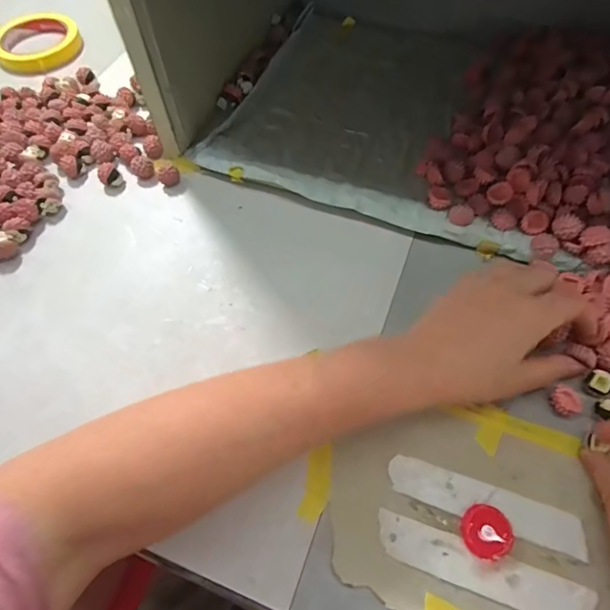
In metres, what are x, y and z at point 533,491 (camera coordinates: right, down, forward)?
(0.140, 0.114, 0.267)

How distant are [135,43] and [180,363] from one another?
0.803ft

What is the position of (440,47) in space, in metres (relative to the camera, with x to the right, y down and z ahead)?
(0.150, -0.286, 0.482)

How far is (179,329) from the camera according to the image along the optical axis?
1.100 ft

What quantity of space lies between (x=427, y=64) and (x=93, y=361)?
1.448 feet

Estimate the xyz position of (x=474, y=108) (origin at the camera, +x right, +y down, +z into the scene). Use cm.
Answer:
(16.4, -19.0, 42.2)

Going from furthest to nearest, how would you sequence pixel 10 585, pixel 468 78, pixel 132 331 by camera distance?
1. pixel 468 78
2. pixel 132 331
3. pixel 10 585

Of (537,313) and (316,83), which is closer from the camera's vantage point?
(537,313)

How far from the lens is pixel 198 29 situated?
1.277 ft

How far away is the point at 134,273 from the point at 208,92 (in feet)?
0.65

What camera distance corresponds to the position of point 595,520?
0.26 meters

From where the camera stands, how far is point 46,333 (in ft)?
1.13

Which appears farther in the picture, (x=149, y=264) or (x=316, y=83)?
(x=316, y=83)

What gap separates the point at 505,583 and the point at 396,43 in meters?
0.52

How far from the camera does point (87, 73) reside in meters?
0.47

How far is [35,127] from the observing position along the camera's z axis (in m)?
0.43

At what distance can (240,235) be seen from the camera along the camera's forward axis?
0.38m

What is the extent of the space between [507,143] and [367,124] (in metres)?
0.13

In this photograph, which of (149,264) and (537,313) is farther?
(149,264)

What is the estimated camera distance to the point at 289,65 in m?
0.47

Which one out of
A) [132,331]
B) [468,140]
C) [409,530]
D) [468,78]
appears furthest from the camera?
[468,78]

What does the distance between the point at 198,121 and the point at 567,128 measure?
0.33 metres

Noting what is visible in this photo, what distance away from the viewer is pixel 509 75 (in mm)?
432
